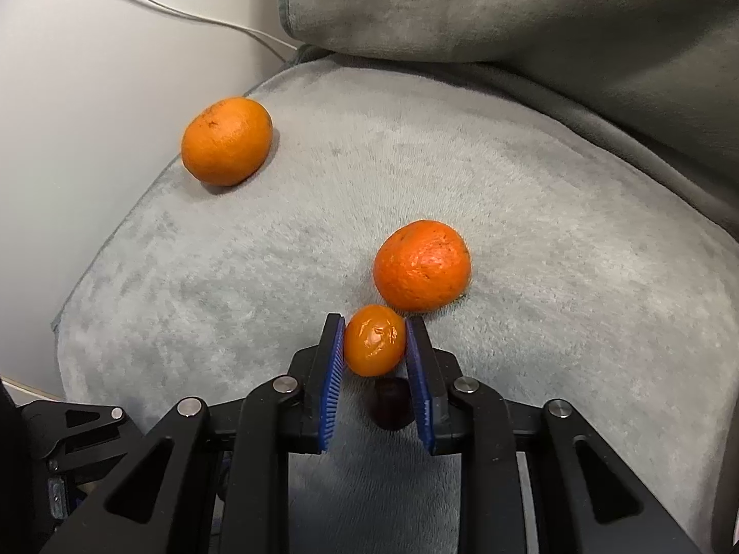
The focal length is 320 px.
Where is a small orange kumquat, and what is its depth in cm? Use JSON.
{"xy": [375, 340], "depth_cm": 11.8}
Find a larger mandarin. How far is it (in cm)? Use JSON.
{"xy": [227, 141], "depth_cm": 18.4}
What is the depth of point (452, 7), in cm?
15.2
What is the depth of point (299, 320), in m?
0.149
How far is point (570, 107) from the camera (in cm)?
16.4
